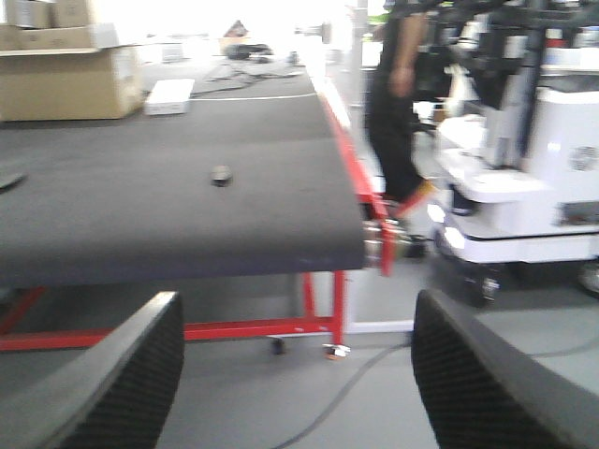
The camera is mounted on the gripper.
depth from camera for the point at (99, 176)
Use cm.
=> I'd say 111cm.
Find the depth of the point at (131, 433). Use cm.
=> I'd estimate 8cm.
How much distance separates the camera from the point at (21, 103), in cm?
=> Estimated at 169cm.
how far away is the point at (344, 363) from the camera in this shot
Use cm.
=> Somewhere near 159cm.
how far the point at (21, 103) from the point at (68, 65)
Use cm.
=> They're about 24cm apart.
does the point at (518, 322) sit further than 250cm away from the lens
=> No.
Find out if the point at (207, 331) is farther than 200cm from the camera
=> No.
